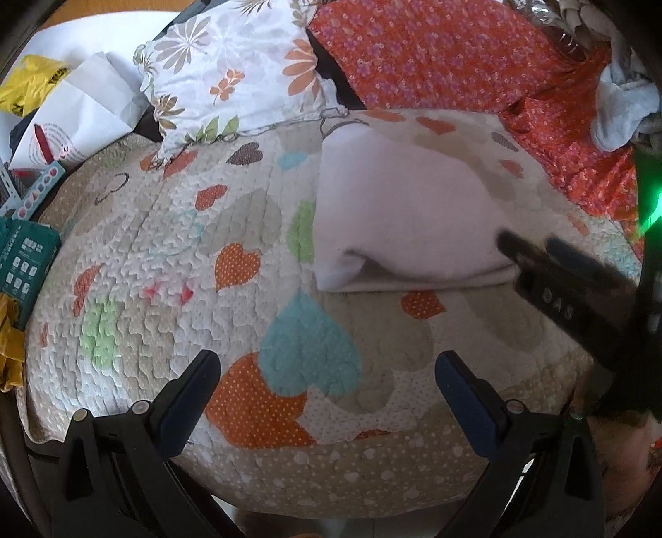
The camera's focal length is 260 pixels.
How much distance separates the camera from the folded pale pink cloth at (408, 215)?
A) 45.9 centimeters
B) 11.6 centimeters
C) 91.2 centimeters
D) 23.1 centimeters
D)
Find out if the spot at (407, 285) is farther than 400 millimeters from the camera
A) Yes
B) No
B)
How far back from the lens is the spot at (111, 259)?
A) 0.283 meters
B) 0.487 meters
A)
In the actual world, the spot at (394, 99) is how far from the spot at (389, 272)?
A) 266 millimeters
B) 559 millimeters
B)
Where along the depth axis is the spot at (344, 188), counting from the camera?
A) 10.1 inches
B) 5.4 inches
A)
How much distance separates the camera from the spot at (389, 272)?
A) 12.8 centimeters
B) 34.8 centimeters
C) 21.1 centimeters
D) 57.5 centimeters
C)
